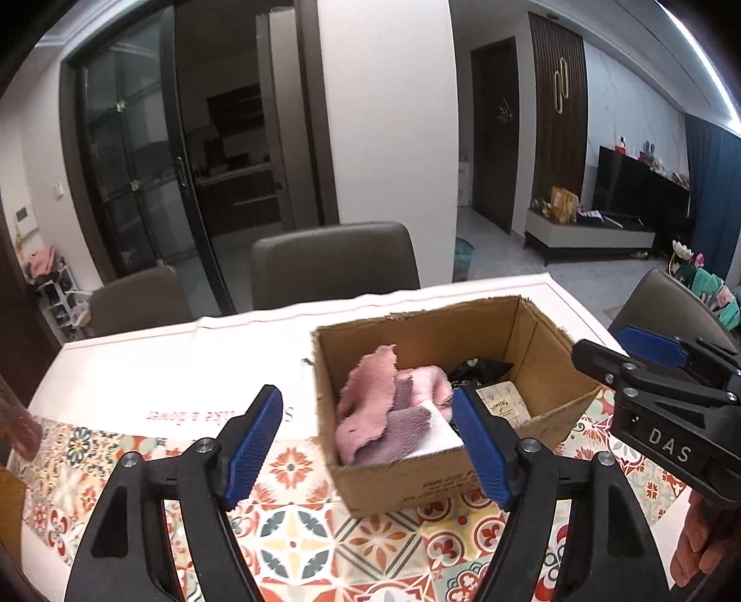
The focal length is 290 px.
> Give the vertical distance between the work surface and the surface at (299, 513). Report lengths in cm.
~0.0 cm
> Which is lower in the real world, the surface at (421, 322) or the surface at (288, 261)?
The surface at (288, 261)
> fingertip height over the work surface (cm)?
~21.9 cm
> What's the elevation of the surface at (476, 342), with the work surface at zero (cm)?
~9.5 cm
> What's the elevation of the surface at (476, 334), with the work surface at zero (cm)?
~10.9 cm
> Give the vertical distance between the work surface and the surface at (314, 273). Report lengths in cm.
~2.7 cm
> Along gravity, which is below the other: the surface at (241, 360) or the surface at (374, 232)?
The surface at (241, 360)
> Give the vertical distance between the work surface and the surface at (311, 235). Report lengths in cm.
~10.0 cm
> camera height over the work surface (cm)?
~32.6 cm
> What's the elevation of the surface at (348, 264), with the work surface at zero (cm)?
~3.4 cm
